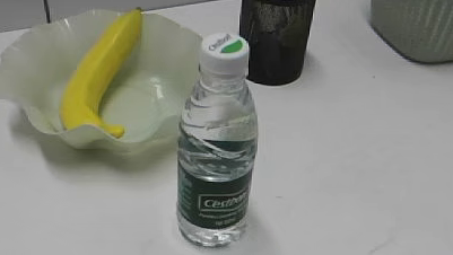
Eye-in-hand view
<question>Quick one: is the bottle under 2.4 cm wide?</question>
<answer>no</answer>
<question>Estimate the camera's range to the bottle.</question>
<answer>about 37.7 cm</answer>
